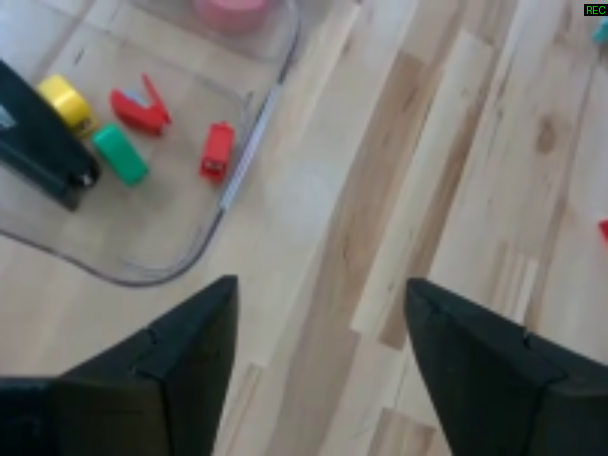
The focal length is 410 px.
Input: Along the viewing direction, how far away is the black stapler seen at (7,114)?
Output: 24.0 centimetres
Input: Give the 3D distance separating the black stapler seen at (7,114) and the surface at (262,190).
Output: 16.7 centimetres
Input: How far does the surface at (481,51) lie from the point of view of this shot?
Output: 37.4 centimetres
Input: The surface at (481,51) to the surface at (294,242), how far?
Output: 24.9 centimetres
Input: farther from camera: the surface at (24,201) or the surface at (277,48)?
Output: The surface at (277,48)
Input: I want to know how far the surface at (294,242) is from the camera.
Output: 30.1 centimetres
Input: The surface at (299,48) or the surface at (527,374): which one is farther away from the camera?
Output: The surface at (299,48)
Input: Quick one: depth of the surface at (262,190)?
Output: 30.2 centimetres
